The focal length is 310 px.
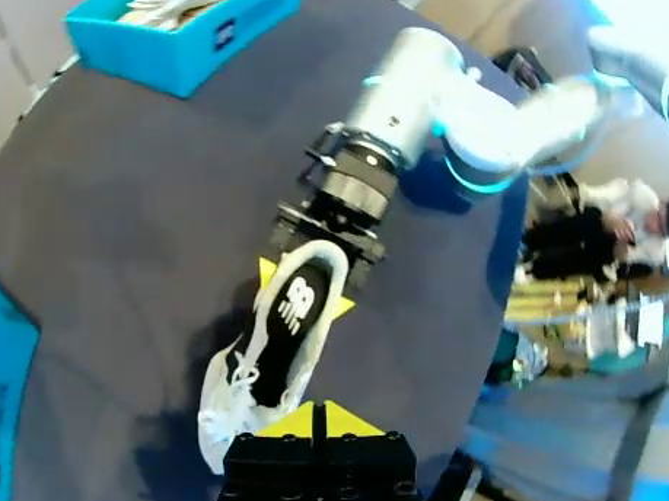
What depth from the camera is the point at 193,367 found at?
326mm

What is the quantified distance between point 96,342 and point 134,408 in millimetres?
98

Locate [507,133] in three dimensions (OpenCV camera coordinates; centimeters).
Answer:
(19.8, -14.0, 29.7)

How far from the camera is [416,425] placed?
15.12 inches

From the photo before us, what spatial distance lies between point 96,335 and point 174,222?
7.21 inches

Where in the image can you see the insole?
[292,313]

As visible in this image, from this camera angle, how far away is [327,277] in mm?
346

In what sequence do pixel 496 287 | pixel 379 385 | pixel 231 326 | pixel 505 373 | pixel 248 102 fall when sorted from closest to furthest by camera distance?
1. pixel 231 326
2. pixel 379 385
3. pixel 248 102
4. pixel 496 287
5. pixel 505 373

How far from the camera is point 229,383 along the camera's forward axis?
0.27 metres

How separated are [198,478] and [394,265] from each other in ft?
1.31

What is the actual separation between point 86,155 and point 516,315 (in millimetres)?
1849

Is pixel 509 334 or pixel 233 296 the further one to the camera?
pixel 509 334

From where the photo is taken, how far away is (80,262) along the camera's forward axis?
31.0cm

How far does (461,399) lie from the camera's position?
0.41 metres

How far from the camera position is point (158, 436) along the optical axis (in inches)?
11.31

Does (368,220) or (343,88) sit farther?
(343,88)

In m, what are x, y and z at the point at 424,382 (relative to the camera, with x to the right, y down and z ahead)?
(0.134, 0.188, 0.405)

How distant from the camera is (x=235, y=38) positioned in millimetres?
417
